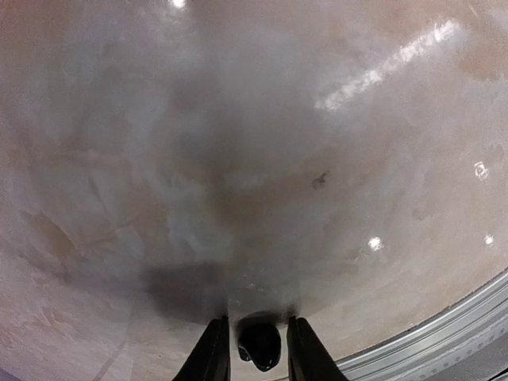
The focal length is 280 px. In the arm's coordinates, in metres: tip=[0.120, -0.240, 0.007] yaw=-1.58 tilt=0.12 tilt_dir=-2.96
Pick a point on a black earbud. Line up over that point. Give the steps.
Black earbud: at (260, 349)
Spot straight below the gripper: (258, 329)
Error right in the image ~ 0.001 m
Error up in the image ~ -0.004 m
Image right, in the arm's axes = (cos(yaw), sin(yaw)) = (cos(-1.58), sin(-1.58)) = (-0.009, -1.000)
Image up, in the arm's axes = (-sin(yaw), cos(yaw)) = (1.000, -0.009)
Move = error right * image right + error up * image up = 0.001 * (-0.009, -1.000) + (-0.004) * (1.000, -0.009) = (-0.004, -0.001) m
Target = tip + move = (0.120, -0.240) + (-0.004, -0.001) = (0.116, -0.241) m
Distance to move = sqrt((-0.004)**2 + (-0.001)**2) = 0.004 m
Already lined up (within 0.02 m)? 0.004 < 0.02, so yes
